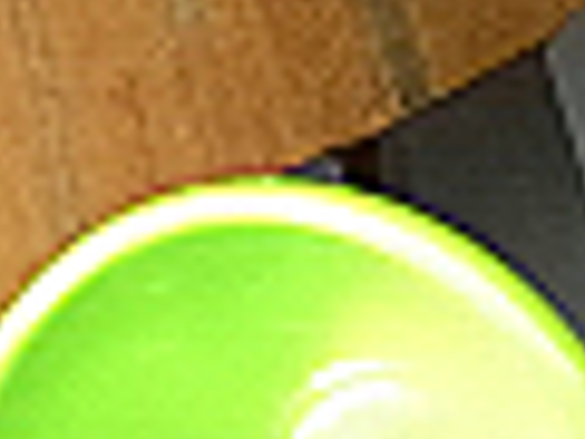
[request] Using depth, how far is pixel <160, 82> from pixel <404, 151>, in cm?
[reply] 61.4 cm
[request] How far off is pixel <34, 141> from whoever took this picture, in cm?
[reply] 142.5 cm
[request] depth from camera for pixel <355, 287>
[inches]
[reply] 6.1 in
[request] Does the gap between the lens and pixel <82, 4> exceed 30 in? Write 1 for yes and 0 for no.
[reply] 1
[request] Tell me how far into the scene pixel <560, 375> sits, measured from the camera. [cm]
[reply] 12.6 cm
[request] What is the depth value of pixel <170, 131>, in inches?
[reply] 47.8 in
